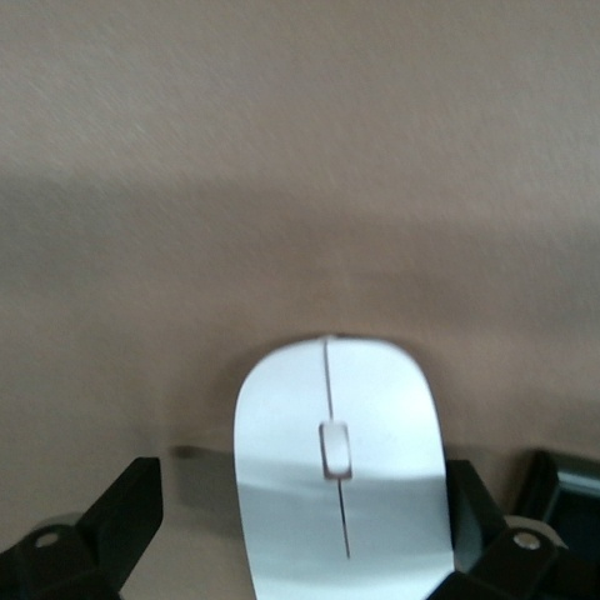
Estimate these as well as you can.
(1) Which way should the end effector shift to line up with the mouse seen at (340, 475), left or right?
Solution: right
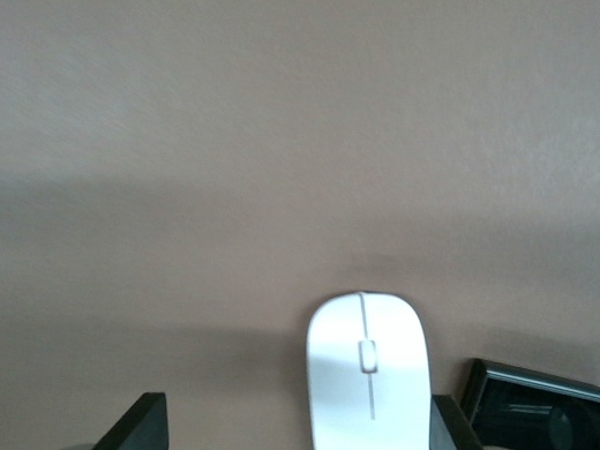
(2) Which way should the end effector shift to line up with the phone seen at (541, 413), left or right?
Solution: right
